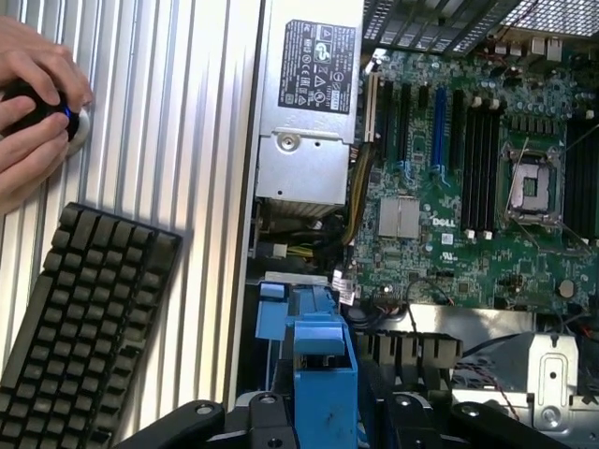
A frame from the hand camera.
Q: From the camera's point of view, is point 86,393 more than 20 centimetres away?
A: Yes.
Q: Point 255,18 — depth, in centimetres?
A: 43.2 centimetres.
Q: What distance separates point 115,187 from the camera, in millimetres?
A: 409 millimetres.
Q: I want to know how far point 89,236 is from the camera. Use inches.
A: 14.6 inches.
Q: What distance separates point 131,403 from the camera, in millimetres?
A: 392 millimetres.
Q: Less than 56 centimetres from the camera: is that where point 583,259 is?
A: Yes.
